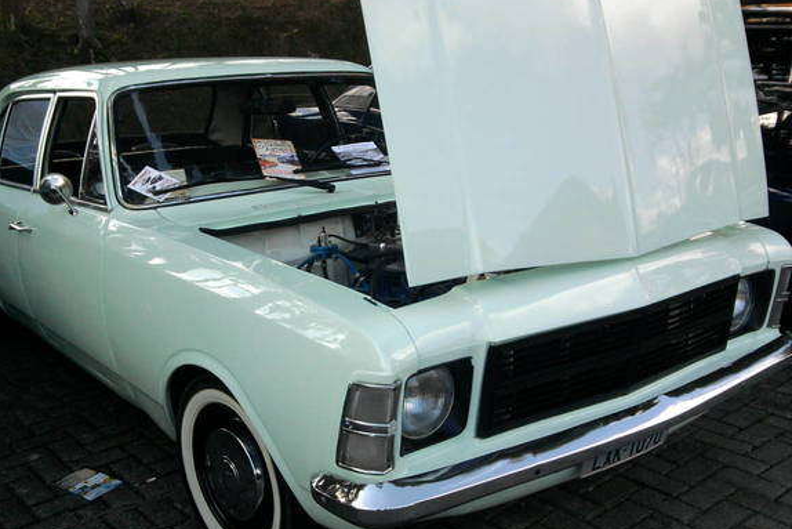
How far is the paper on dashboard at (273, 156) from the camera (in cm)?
403.5
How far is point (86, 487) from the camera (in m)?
3.62
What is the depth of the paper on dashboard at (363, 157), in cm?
428.1
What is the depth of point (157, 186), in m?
3.69
